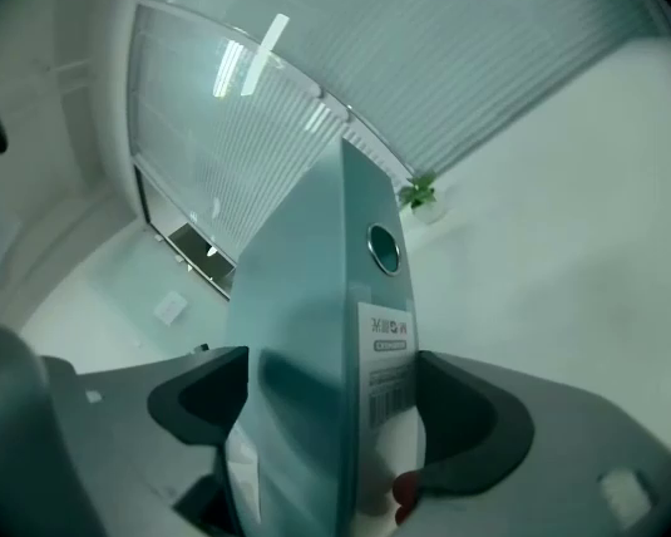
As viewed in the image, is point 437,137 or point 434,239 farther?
point 437,137

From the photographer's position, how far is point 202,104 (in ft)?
1.576

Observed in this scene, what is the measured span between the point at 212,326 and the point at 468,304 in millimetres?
1995

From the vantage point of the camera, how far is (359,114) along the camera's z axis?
0.392 metres

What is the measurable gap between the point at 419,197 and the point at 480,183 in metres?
0.120

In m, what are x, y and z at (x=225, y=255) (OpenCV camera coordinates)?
(-0.728, -0.082, 1.138)

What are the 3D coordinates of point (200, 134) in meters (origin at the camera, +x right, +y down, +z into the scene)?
(-0.568, -0.559, 0.582)

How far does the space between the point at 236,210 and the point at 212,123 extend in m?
0.396

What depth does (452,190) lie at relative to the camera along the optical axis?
331 millimetres

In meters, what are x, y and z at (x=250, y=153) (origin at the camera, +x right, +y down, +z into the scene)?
(-0.306, -0.413, 0.579)

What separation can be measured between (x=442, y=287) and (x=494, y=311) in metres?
0.075

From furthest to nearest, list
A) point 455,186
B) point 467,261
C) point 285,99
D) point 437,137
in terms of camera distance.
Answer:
point 285,99 > point 437,137 > point 455,186 > point 467,261

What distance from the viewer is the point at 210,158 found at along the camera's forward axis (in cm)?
65.5

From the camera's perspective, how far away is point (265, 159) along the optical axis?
579 millimetres

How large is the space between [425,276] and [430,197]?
4.91 inches

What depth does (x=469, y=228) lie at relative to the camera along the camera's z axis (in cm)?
22.8

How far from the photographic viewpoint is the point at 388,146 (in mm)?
421

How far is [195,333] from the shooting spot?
146.9 centimetres

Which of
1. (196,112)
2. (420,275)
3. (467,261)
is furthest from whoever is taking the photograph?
(196,112)

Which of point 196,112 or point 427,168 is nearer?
point 427,168

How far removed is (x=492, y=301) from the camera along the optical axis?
0.474 ft

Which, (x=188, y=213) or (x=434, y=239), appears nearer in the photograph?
(x=434, y=239)

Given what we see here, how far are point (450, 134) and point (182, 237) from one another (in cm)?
287.2
